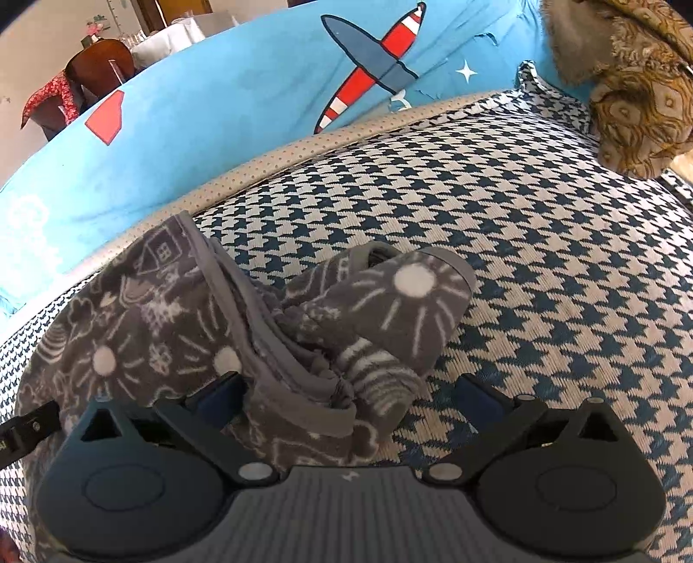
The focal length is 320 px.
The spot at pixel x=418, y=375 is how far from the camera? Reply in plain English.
Close to 13.0 cm.

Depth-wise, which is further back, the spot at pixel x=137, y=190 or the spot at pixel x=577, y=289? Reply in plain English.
The spot at pixel x=137, y=190 is the farther one.

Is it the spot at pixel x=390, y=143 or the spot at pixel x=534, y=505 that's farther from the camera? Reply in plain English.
That's the spot at pixel x=390, y=143.

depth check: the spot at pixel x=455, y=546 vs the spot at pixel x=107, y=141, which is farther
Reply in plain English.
Looks like the spot at pixel x=107, y=141.

